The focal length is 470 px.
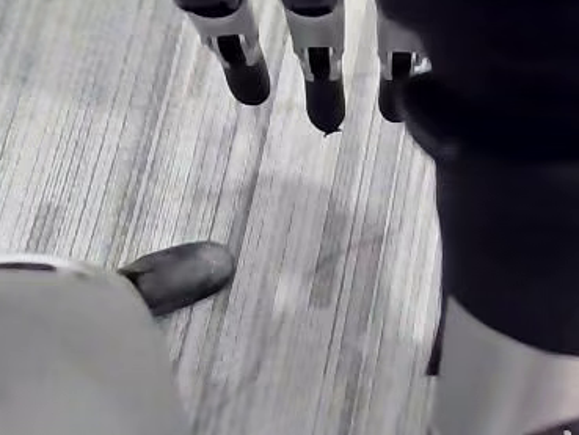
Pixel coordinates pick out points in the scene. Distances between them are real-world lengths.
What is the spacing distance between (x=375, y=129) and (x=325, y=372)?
33.2 centimetres

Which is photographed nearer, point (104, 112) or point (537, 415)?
point (537, 415)

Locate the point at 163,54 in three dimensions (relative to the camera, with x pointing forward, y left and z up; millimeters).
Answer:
(613, 151, 202)

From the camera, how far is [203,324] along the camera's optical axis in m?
0.62

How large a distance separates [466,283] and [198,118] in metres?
0.57

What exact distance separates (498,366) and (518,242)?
1.57 inches

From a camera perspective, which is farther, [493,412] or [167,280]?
[167,280]

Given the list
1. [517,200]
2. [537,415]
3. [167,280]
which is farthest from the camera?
[167,280]

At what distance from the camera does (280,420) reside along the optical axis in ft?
2.08

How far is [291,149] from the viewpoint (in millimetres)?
632

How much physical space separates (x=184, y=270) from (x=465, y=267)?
526mm

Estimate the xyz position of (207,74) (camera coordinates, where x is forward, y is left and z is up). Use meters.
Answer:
(0.617, 0.100, 0.180)

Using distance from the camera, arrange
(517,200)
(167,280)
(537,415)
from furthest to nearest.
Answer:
(167,280) → (537,415) → (517,200)

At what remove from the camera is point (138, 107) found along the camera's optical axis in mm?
612

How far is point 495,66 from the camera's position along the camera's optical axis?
56mm

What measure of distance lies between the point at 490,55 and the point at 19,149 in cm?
63.6

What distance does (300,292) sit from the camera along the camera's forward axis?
63.9cm

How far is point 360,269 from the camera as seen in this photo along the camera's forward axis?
652mm

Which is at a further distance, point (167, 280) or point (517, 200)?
point (167, 280)

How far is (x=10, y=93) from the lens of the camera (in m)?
0.60

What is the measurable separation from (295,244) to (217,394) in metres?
0.20

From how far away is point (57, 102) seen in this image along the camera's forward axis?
1.984 feet

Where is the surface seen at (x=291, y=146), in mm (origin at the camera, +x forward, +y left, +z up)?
(631, -3, 92)
